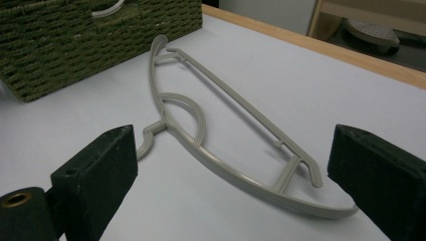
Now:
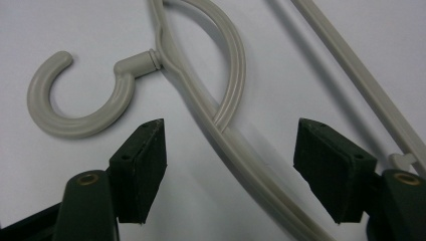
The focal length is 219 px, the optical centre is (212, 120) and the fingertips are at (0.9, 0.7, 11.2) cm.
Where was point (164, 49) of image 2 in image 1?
[166, 118]
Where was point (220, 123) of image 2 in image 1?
[197, 144]
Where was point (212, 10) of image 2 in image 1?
[187, 99]
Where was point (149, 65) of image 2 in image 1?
[160, 127]
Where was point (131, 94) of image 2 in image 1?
[152, 143]
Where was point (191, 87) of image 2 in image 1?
[181, 133]
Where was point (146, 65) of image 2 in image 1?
[158, 127]
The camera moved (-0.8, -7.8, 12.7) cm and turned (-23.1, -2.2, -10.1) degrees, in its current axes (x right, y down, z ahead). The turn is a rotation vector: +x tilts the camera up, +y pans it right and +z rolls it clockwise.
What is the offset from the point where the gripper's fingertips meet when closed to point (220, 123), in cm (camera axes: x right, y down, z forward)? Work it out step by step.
In image 1: (197, 144)
Lens distortion: small
Without the rotation = (197, 144) rotated by (23.1, 2.2, 10.1) degrees = (209, 52)
Disparity in y = 52 - 123 = -71 px
Pixels from centre = 52 - 120 = -68 px
Depth = (focal length · move down - pixels from centre · move ahead) / disparity = (219 · (-7.8) - (-68) · 12.7) / (-71) = (-1708.2 - (-863.6)) / (-71) = -844.6 / (-71) = 11.9 cm
Right of the camera = (x - centre x) · depth / focal length = (220 - 212) · 11.9 / 219 = 0.4 cm
Down from the camera = (y - centre y) · depth / focal length = (123 - 120) · 11.9 / 219 = 0.2 cm
Offset = (right, down, depth) - fingertips = (0.4, 0.2, 11.9) - (0.9, 0.7, 11.2) = (-0.5, -0.5, 0.7) cm
Between the fingers? maybe
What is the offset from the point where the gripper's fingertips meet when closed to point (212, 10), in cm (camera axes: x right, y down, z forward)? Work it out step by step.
In image 1: (187, 99)
Lens distortion: small, but the shift is too small to rely on once the turn is undone
Depth by eye ≈ 15.2 cm
Right of the camera = (x - centre x) · depth / focal length = (212 - 212) · 15.2 / 219 = 0.0 cm
Down from the camera = (y - centre y) · depth / focal length = (10 - 120) · 15.2 / 219 = -7.6 cm
Offset = (right, down, depth) - fingertips = (0.0, -7.6, 15.2) - (0.9, 0.7, 11.2) = (-0.9, -8.3, 4.0) cm
Between the fingers? no
